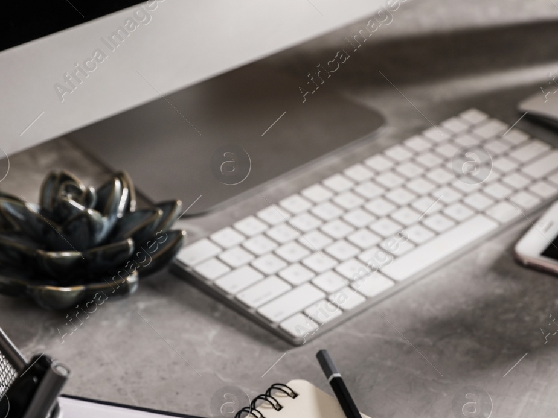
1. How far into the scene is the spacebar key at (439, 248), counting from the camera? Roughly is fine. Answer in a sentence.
The photo places the spacebar key at (439, 248) at a depth of 72 cm.
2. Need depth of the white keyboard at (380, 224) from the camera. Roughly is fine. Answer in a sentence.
In this image, the depth of the white keyboard at (380, 224) is roughly 73 cm.
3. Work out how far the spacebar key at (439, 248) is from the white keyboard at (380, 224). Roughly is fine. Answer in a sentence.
Measured in 3D, the distance from the spacebar key at (439, 248) to the white keyboard at (380, 224) is 4 cm.
